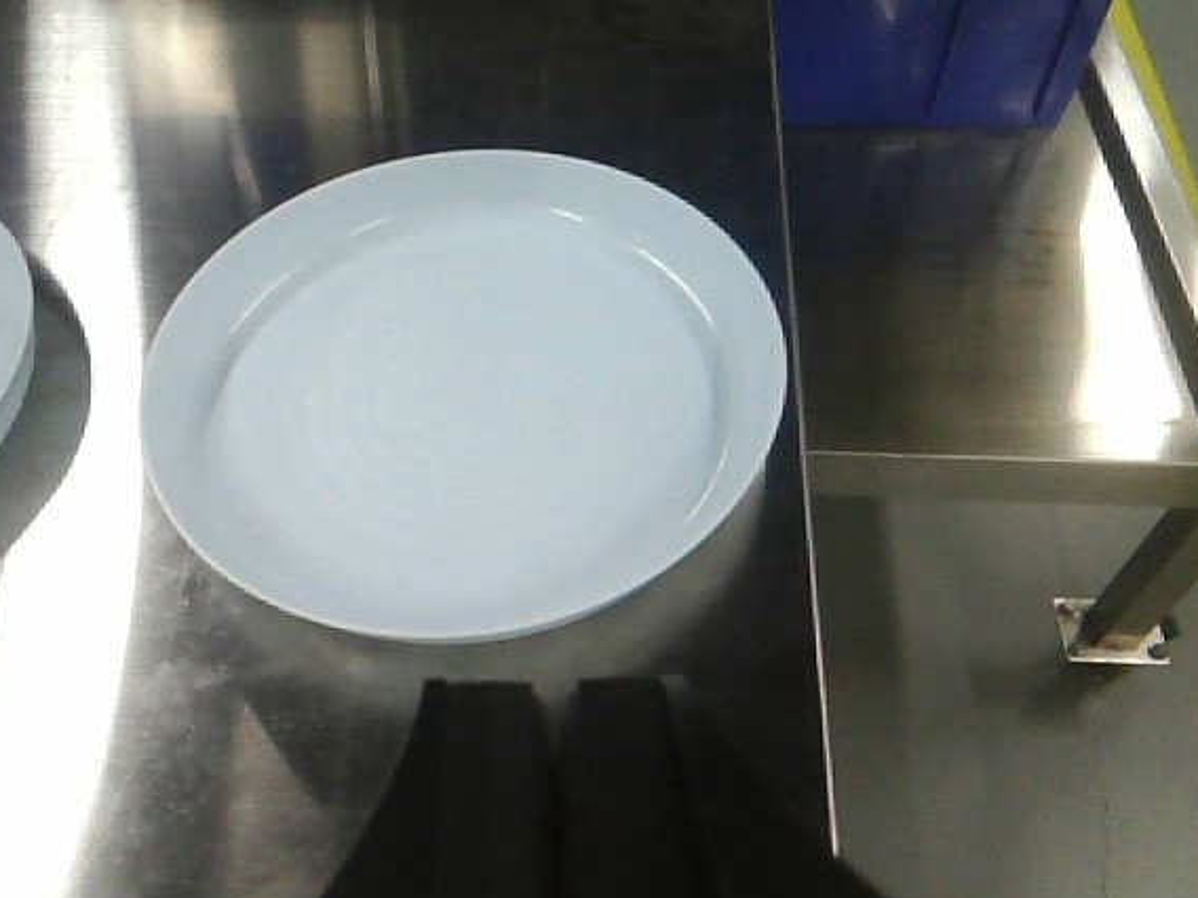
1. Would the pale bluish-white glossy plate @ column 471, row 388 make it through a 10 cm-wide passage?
no
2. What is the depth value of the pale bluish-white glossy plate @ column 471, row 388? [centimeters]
32.4 cm
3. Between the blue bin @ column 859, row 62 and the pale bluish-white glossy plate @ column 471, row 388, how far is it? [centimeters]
88.2 cm
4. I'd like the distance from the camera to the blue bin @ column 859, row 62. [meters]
1.045 m
